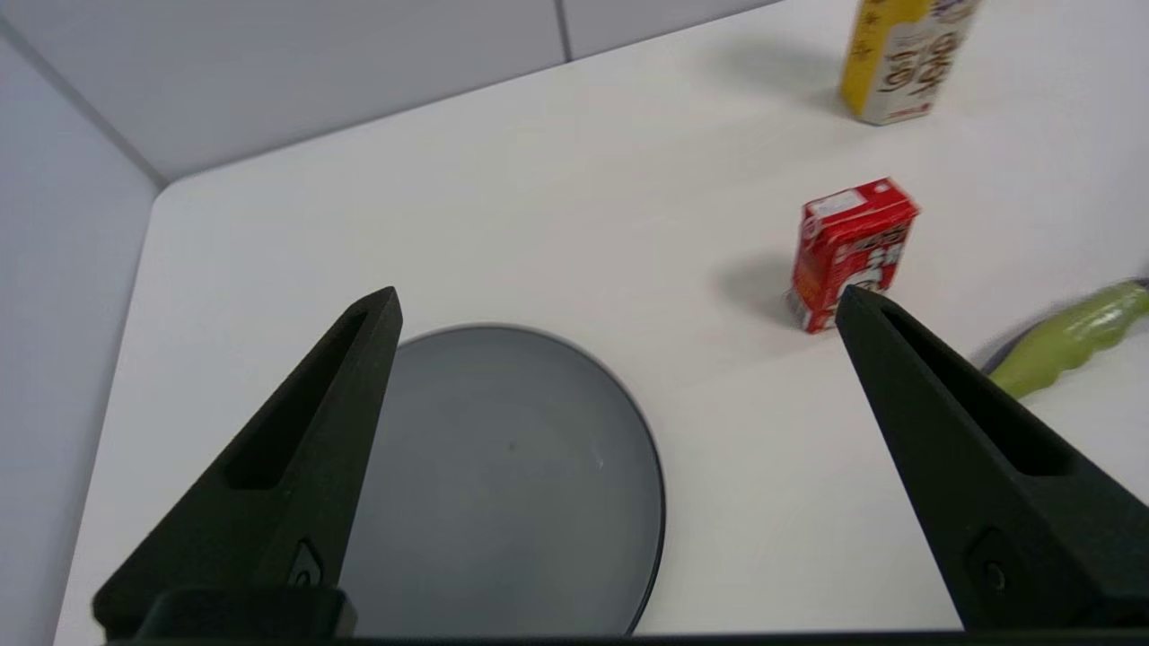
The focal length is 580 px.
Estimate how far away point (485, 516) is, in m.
0.318
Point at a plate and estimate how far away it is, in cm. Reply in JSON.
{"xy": [504, 475], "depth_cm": 32.8}
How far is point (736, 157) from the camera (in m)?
0.447
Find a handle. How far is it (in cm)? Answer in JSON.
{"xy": [1068, 336], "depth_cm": 30.1}
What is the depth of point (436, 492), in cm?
32.8
